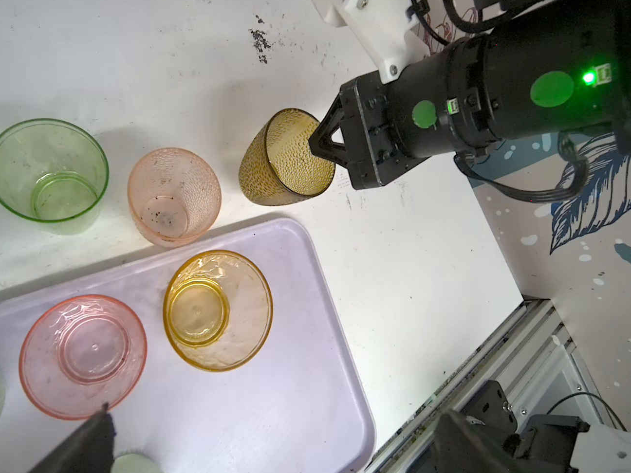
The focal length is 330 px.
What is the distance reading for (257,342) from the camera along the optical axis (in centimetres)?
25.0

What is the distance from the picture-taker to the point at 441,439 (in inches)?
3.84

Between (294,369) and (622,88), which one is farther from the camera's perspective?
(294,369)

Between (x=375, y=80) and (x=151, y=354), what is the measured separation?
0.910 ft

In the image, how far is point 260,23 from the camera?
43.4 centimetres

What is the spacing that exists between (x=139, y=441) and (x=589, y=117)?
36.0cm

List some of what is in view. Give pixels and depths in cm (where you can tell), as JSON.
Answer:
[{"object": "tray", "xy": [262, 449], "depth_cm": 31.8}, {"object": "table", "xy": [61, 30], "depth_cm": 30.2}, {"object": "brown dimpled glass", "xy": [275, 172]}, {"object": "pink glass", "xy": [84, 355]}]

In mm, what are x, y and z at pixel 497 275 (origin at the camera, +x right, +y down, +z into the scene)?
(287, 59, 573)

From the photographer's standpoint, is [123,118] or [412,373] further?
[412,373]

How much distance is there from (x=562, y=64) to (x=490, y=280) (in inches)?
18.12

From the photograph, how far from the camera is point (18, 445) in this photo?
222 mm

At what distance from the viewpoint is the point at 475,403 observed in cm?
46.9

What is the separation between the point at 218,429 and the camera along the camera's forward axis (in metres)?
0.300

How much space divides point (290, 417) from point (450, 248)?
336 mm

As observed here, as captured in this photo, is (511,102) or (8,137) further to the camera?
(8,137)

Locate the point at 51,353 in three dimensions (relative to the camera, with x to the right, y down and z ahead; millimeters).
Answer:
(-205, 85, 230)

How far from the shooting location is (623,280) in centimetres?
54.1

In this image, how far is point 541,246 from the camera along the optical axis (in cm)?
61.0
